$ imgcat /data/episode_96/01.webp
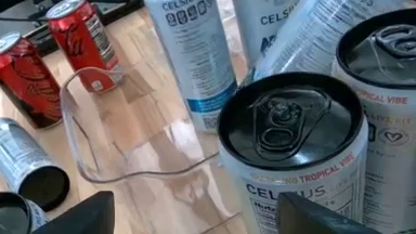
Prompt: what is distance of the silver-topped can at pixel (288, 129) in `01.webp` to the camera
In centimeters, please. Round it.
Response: Somewhere near 14 centimetres.

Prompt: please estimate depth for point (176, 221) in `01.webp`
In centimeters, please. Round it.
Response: Somewhere near 30 centimetres.

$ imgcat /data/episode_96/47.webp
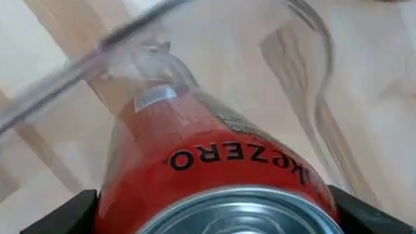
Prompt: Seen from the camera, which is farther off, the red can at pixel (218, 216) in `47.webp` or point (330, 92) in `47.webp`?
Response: Point (330, 92) in `47.webp`.

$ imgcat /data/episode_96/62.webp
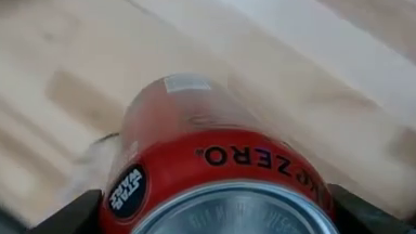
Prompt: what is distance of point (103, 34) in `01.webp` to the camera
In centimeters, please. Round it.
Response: 47 centimetres or so.

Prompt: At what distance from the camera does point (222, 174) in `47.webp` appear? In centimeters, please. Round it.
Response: It's about 7 centimetres away.

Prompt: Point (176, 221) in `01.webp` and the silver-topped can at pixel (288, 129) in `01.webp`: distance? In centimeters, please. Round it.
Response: 19 centimetres

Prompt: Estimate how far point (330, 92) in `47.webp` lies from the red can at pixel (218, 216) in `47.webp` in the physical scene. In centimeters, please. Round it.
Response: My estimate is 18 centimetres.

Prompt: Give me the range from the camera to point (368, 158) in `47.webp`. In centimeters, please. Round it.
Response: Approximately 25 centimetres.

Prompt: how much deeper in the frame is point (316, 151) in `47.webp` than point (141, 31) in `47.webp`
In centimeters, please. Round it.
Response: Point (316, 151) in `47.webp` sits 5 centimetres further back.

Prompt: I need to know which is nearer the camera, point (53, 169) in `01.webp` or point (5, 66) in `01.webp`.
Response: Point (53, 169) in `01.webp` is in front.

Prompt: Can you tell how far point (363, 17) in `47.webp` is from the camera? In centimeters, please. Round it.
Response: 22 centimetres or so.

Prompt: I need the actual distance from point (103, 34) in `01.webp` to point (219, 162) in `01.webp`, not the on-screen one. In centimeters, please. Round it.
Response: About 25 centimetres.

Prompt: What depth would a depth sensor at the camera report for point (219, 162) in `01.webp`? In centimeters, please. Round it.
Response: Roughly 35 centimetres.

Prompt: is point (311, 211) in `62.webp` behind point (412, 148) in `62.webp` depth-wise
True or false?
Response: False

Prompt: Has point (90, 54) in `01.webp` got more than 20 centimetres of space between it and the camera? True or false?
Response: True

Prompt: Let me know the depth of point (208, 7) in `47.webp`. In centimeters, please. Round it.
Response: 19 centimetres from the camera.

